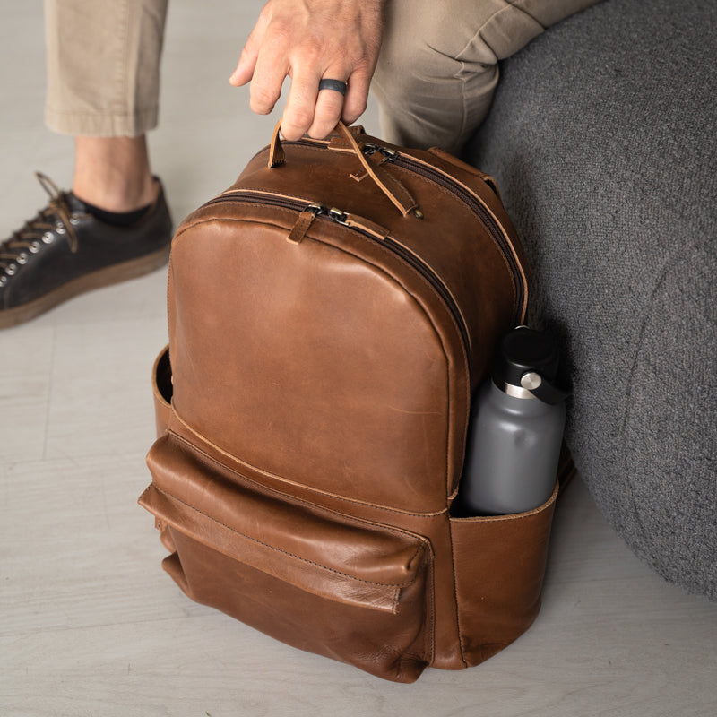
Operator: From end to end, how long is the backpack front pocket?
[1] 27cm [2] 17cm
Robot: 1
Operator: What depth would a depth sensor at the camera report for the brown leather backpack?
[1] 49cm [2] 93cm
Robot: 2
Operator: narrower than 18cm, the brown leather backpack?
[1] Yes [2] No
Robot: 2
